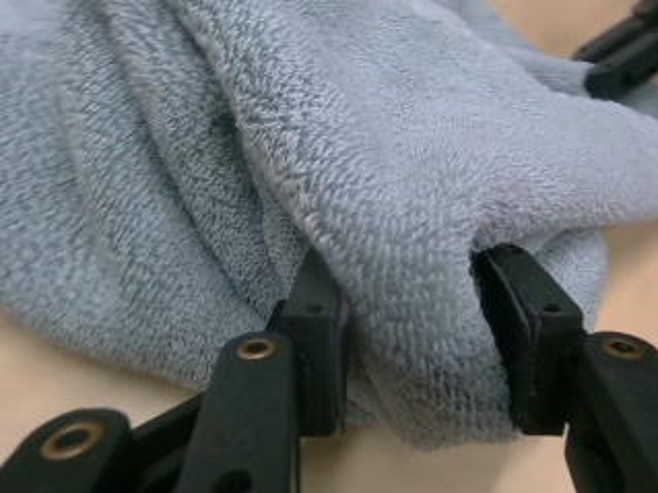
Q: Which one is less deep in the scene, the point at (112,378) or the point at (302,413)?
1. the point at (112,378) 2. the point at (302,413)
A: 2. the point at (302,413)
Q: When you look at this picture and think about how far things are from the camera, which would you say is nearer, the point at (227,223) or the point at (428,407)?
1. the point at (227,223) 2. the point at (428,407)
A: 2. the point at (428,407)
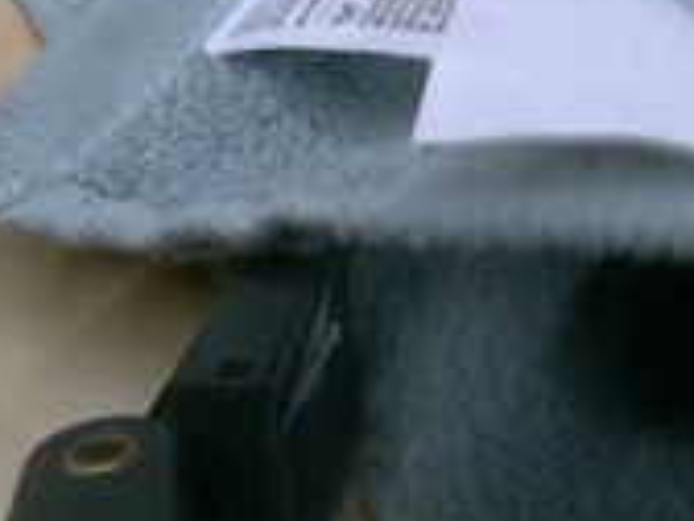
Q: Which one is less deep in the scene, the point at (328,88) or the point at (485,432)?
1. the point at (485,432) 2. the point at (328,88)
A: 1. the point at (485,432)
Q: When you look at this picture and think about how far things are from the camera, which would you say is nearer, the point at (282,465) or the point at (92,394)?
1. the point at (92,394) 2. the point at (282,465)
A: 2. the point at (282,465)
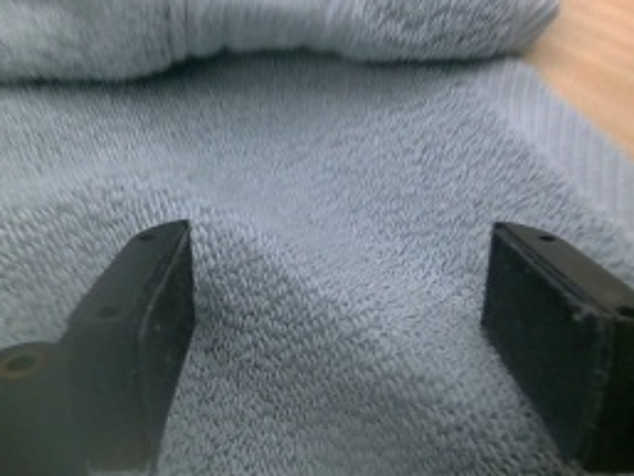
Q: When you look at this picture and think about how far things are from the camera, which would you say is nearer, the point at (371,467) or the point at (588,131)?
1. the point at (588,131) 2. the point at (371,467)
A: 2. the point at (371,467)
